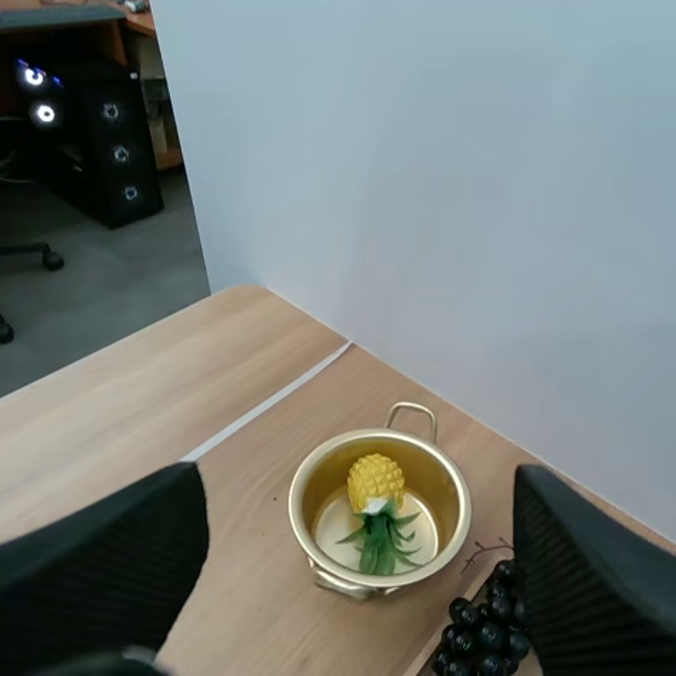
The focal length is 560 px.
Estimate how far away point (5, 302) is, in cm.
187.4
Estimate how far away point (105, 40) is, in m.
2.181
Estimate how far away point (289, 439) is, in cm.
63.4
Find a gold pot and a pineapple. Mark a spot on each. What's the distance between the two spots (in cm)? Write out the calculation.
Gold pot: at (322, 518), depth: about 55.5 cm
Pineapple: at (376, 476), depth: about 53.4 cm
Offset across the image: about 7.4 cm
Depth offset = 55.5 - 53.4 = 2.1 cm
Distance = sqrt(offset across the image^2 + depth offset^2) = sqrt(7.4^2 + 2.1^2) = 7.7 cm
